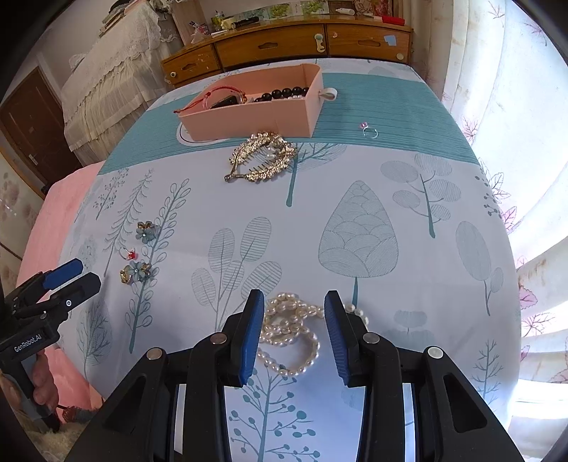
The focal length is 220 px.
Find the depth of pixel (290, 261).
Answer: 15.3 cm.
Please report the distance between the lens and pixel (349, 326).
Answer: 8.6 cm.
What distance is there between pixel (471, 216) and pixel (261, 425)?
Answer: 23.1 cm.
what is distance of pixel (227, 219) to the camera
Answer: 17.9 cm.
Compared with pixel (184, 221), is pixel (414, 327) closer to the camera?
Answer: Yes.
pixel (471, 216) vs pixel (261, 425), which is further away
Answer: Pixel (471, 216).
